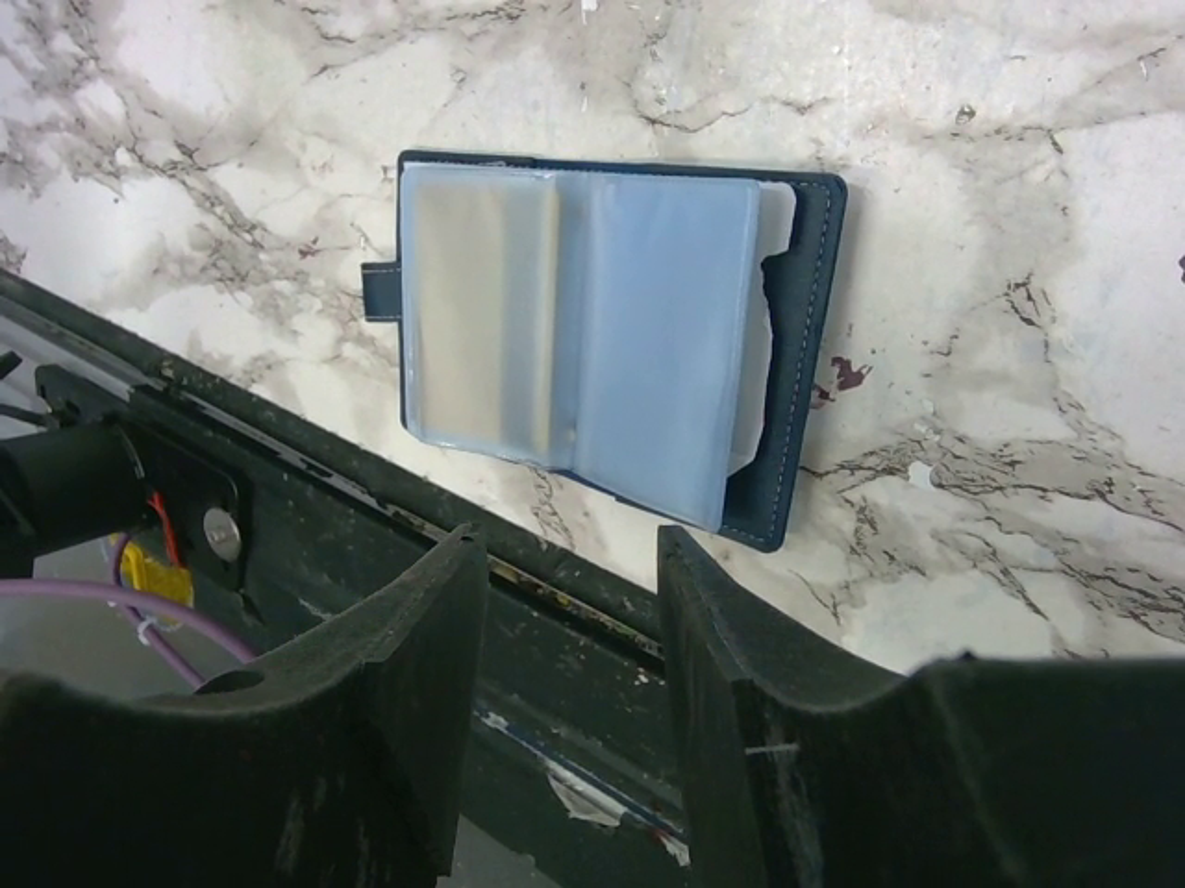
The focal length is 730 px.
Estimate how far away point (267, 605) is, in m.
0.38
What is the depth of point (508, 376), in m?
0.24
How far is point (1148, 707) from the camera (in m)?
0.03
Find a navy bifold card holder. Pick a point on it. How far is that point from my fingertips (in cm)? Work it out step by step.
Where the fingertips would meet: at (569, 544), depth ≈ 14.9 cm
Navy bifold card holder: at (569, 213), depth ≈ 21.9 cm
Ahead = object depth − fingertip depth = 21.9 − 14.9 = 7.0 cm
Right of the fingertips ≈ -0.3 cm
Down from the fingertips ≈ -9.1 cm
Straight-line distance = √(ahead² + right² + down²) = √(7.0² + (-0.3)² + (-9.1)²) = 11.5 cm
